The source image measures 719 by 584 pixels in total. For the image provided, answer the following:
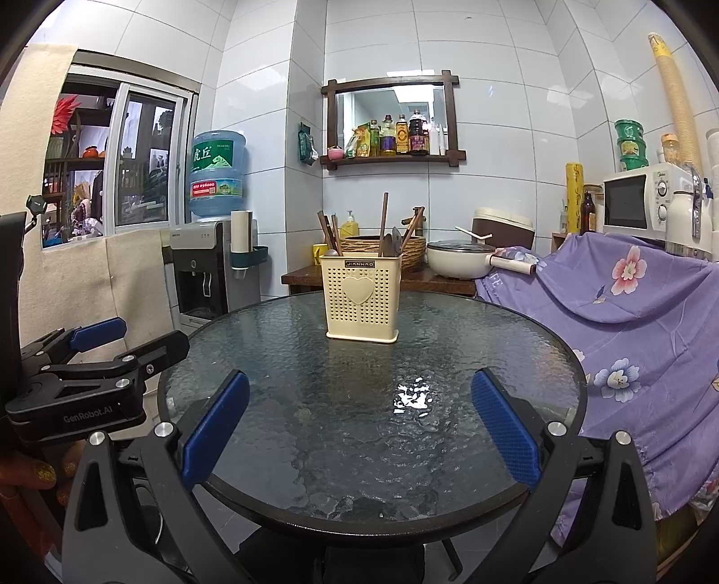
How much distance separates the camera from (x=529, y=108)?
105.7cm

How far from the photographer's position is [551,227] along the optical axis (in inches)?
46.97

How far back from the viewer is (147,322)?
3.127 ft

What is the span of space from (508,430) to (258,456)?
244 millimetres

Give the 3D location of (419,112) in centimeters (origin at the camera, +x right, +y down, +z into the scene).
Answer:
(31.2, -91.4, 119.6)

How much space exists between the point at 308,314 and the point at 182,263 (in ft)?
2.551

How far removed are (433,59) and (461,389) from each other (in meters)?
1.683

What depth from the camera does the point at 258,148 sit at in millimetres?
1126

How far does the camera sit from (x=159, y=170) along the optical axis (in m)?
1.001

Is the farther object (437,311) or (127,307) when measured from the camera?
(127,307)

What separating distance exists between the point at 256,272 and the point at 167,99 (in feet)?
3.400

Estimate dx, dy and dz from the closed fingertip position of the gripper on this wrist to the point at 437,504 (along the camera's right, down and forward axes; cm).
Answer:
(6.4, 14.3, 4.3)

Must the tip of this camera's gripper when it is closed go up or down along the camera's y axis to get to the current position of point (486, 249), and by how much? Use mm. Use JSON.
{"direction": "up", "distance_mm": 184}

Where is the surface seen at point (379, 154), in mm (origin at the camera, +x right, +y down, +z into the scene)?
(102, -692, 1299)

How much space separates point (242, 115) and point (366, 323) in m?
1.271

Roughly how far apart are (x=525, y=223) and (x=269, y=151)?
47.86 inches

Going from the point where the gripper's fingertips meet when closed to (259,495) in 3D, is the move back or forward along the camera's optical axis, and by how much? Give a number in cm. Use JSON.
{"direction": "forward", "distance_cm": 5.1}

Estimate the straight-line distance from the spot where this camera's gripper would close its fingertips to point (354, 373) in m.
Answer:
0.283

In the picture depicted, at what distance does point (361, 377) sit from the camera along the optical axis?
38.9cm

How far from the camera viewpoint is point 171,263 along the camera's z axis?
1067 mm

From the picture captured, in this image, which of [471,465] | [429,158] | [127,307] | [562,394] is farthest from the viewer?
[429,158]

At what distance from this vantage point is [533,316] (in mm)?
762

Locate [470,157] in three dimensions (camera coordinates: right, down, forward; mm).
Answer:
(580, -688, 1244)

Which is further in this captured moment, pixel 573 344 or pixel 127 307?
pixel 127 307

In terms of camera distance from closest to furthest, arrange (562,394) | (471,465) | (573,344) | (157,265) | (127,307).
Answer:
1. (471,465)
2. (562,394)
3. (573,344)
4. (127,307)
5. (157,265)

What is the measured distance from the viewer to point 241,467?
21.0 cm
